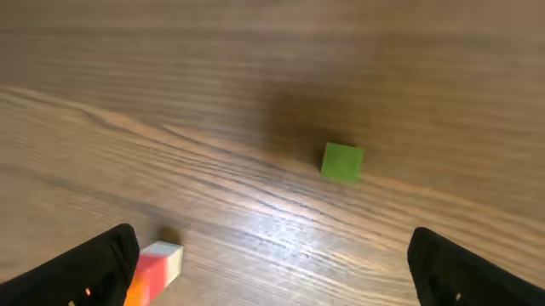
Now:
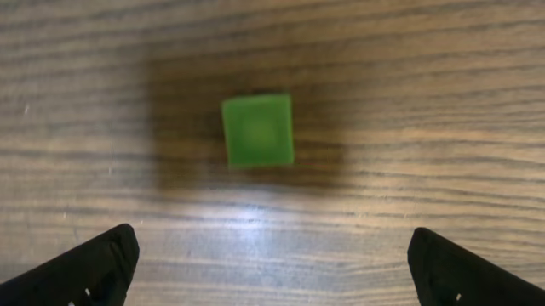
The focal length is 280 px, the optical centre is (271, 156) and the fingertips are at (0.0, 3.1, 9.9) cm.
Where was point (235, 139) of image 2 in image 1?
[327, 163]
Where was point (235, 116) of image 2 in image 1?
[332, 150]
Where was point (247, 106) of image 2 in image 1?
[339, 147]
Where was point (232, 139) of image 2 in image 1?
[326, 162]
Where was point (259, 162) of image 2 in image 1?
[336, 180]
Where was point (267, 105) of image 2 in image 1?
[350, 150]
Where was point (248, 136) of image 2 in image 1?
[336, 163]
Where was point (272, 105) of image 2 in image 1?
[353, 151]
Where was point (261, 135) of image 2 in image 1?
[342, 165]
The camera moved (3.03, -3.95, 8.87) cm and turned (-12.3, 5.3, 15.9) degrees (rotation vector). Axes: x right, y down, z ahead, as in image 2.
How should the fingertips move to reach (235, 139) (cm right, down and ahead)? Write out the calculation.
In image 1: (327, 163)
Lens distortion: small
With the camera's turn undone = (327, 163) rotated by (12.3, -5.3, -15.9) degrees = (293, 91)
Shift in x = 293 - 235 = 58 px
Pixels from centre = 293 - 271 = 22 px
Depth = (focal length · move right - pixels from centre · move ahead) / shift = (280 · 3.03 - 22 · 8.87) / 58 = (848.4 - 195.14) / 58 = 653.26 / 58 = 11.3 cm
Right of the camera = (x - centre x) · depth / focal length = (235 - 271) · 11.3 / 280 = -1.5 cm
Down from the camera = (y - centre y) · depth / focal length = (139 - 156) · 11.3 / 280 = -0.7 cm
Offset = (right, down, depth) - fingertips = (-1.5, -0.7, 11.3) - (0.0, 3.1, 9.9) = (-1.5, -3.8, 1.4) cm
If I closed now, would that point be between the fingertips? no
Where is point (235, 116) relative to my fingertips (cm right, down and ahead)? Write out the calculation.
In image 1: (332, 150)
Lens distortion: small
With the camera's turn undone = (332, 150) rotated by (12.3, -5.3, -15.9) degrees = (295, 76)
Shift in x = 295 - 235 = 60 px
Pixels from centre = 295 - 271 = 24 px
Depth = (focal length · move right - pixels from centre · move ahead) / shift = (280 · 3.03 - 24 · 8.87) / 60 = (848.4 - 212.88) / 60 = 635.52 / 60 = 10.6 cm
Right of the camera = (x - centre x) · depth / focal length = (235 - 271) · 10.6 / 280 = -1.4 cm
Down from the camera = (y - centre y) · depth / focal length = (116 - 156) · 10.6 / 280 = -1.5 cm
Offset = (right, down, depth) - fingertips = (-1.4, -1.5, 10.6) - (0.0, 3.1, 9.9) = (-1.4, -4.6, 0.7) cm
If I closed now, would that point be between the fingertips? no
